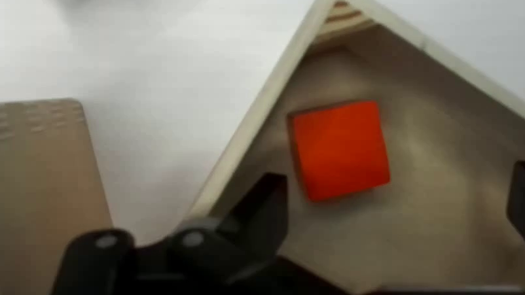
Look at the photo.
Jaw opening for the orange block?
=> 0.035 meters.
